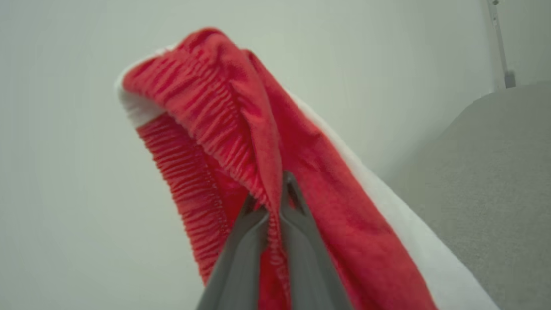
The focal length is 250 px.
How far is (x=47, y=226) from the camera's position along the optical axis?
303 mm

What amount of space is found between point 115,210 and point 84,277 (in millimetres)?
106

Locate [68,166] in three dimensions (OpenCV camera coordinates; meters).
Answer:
(-0.276, 0.015, 0.311)

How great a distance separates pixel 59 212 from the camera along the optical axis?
30.8 centimetres

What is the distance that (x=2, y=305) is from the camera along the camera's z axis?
288mm

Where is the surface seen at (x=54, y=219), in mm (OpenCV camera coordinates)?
(-294, 86, 305)

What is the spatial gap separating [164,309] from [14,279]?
21.6 centimetres

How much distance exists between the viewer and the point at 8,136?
0.291 meters

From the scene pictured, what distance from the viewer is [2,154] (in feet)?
0.949

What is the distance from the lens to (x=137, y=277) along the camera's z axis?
1.214 feet

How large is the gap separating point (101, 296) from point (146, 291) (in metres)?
0.064

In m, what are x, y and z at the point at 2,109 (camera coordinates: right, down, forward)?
(-0.354, -0.060, 0.290)

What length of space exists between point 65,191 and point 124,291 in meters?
0.178

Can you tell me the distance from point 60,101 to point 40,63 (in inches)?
2.17

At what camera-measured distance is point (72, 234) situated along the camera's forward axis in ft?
1.037

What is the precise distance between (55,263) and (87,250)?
0.134 ft

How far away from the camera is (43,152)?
11.84 inches

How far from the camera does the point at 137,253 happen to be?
36.6 cm
